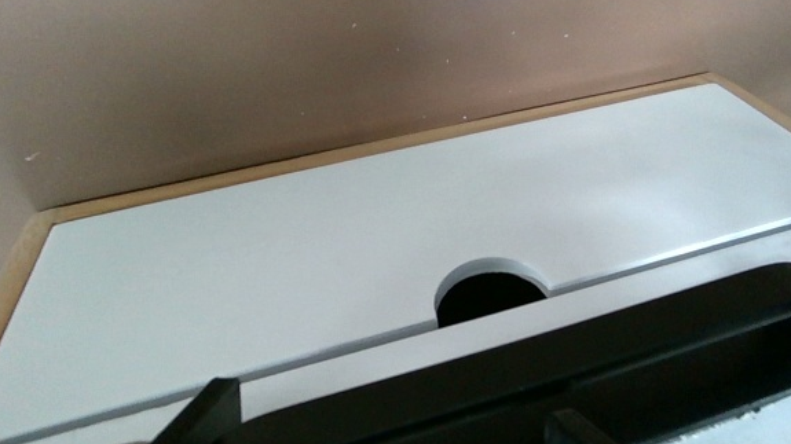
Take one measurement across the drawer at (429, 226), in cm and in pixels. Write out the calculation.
Physical size ~ 33.6 cm
Edges: (2, 343), (781, 130)
Apparent size = sqrt((781 - 2)**2 + (343 - 130)**2) = 808 px
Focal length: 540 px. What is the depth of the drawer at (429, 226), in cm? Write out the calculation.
Distance from the camera = focal length * physical size / apparent size = 540 * 33.6 / 808 = 22.5 cm
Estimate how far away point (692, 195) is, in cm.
22.4
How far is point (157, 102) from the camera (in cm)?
21.8
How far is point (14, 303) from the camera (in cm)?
20.1
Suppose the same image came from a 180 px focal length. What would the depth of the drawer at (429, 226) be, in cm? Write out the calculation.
Distance from the camera = focal length * physical size / apparent size = 180 * 33.6 / 808 = 7.5 cm
